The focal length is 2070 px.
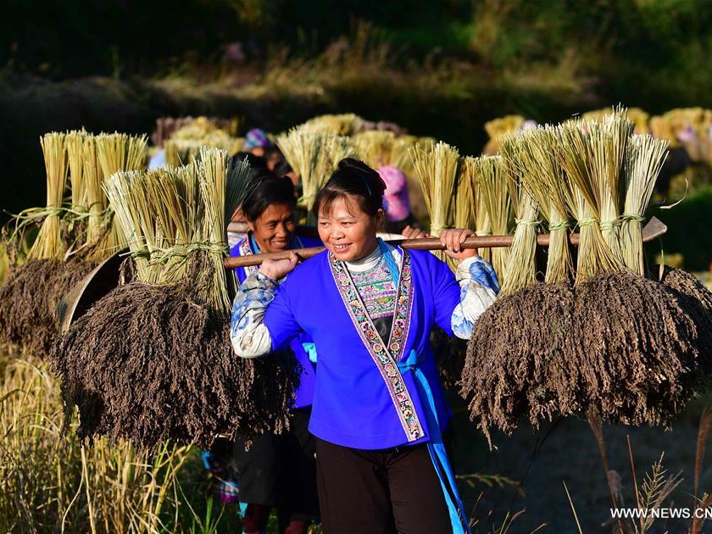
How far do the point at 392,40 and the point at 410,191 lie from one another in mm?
23968

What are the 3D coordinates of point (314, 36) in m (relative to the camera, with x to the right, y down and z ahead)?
(-0.71, -3.87, 34.78)

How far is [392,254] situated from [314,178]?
4193 mm

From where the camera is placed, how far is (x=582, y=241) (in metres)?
5.55

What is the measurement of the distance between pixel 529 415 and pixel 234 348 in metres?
0.85

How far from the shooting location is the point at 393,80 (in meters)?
31.7

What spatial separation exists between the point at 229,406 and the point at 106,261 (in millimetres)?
1027

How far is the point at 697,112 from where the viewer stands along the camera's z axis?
120 ft

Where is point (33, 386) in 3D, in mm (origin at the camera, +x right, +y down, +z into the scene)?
(-1378, 512, 8838)

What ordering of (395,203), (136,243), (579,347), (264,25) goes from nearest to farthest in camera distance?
1. (579,347)
2. (136,243)
3. (395,203)
4. (264,25)

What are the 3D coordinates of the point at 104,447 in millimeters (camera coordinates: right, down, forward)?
(-848, 611, 6982)

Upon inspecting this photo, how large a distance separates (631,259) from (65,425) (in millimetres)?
2186

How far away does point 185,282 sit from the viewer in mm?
6067

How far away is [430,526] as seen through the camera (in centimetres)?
536

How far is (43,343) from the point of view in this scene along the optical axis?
26.2ft

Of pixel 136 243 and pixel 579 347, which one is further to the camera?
pixel 136 243

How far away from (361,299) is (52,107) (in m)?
14.9

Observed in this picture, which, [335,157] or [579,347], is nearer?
[579,347]

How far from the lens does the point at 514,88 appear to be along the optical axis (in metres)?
36.6

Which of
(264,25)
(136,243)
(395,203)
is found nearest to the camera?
(136,243)

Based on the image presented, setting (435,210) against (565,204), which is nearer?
(565,204)

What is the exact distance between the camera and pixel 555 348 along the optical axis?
17.1ft

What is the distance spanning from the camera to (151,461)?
783 cm
